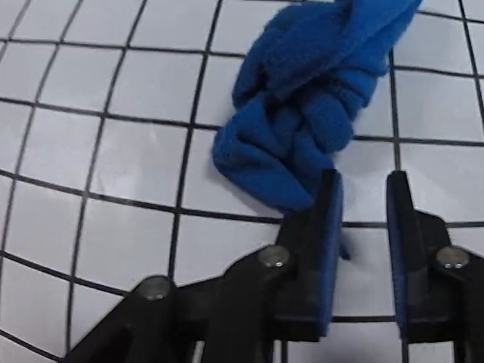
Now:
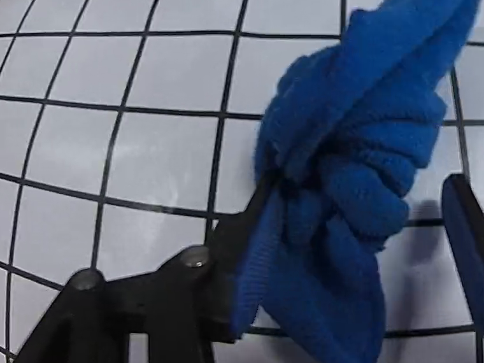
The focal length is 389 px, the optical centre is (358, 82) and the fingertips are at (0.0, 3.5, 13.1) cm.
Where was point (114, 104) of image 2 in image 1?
[120, 45]
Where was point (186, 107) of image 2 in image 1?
[180, 47]
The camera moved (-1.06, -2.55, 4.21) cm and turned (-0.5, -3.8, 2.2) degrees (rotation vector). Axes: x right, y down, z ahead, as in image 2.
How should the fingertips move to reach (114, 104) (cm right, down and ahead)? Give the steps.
Same point in image 1: (120, 45)
Lens distortion: too large to triangulate
Depth ~ 13.9 cm
Right of the camera ~ -10.1 cm
Down from the camera ~ 0.9 cm
From the fingertips = (right, down, depth) - fingertips = (-10.1, 0.9, 13.9) - (0.0, 3.5, 13.1) = (-10.1, -2.6, 0.8) cm
Would closing now pinch that exact spot? no
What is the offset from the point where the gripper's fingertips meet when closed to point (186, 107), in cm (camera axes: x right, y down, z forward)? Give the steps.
Same point in image 1: (180, 47)
Lens distortion: too large to triangulate
Depth ~ 14.1 cm
Right of the camera ~ -6.7 cm
Down from the camera ~ 1.0 cm
From the fingertips = (right, down, depth) - fingertips = (-6.7, 1.0, 14.1) - (0.0, 3.5, 13.1) = (-6.7, -2.5, 1.0) cm
Would closing now pinch that exact spot? no
